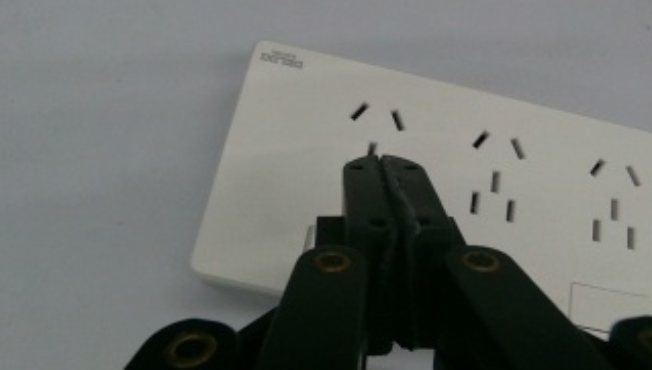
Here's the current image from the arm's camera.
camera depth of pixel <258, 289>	137 millimetres.
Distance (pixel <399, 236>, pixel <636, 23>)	199 millimetres.
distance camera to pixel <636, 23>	202 millimetres.
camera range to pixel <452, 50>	192 millimetres.
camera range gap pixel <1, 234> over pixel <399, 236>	78 millimetres.
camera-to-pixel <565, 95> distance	189 millimetres.
